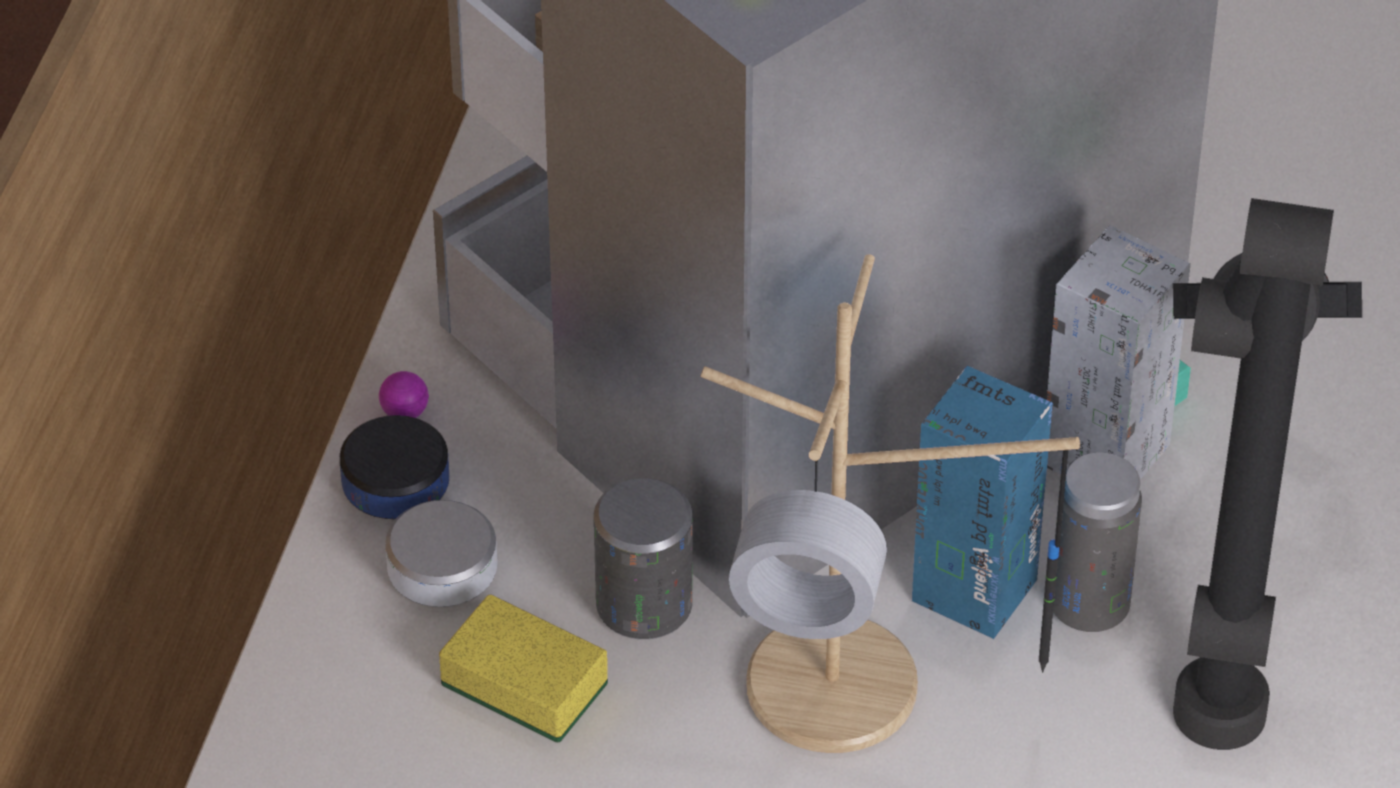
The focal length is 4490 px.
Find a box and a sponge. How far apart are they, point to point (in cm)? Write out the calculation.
Box: at (980, 504), depth ~ 331.8 cm
Sponge: at (523, 668), depth ~ 335.0 cm
Gap across the image ~ 36.0 cm
Depth gap = 335.0 - 331.8 = 3.2 cm
Distance = sqrt(gap across the image**2 + depth gap**2) = sqrt(36.0**2 + 3.2**2) = 36.1 cm
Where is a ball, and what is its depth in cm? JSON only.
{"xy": [403, 394], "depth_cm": 354.1}
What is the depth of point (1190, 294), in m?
3.33
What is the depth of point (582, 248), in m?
3.33
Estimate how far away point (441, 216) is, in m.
3.53
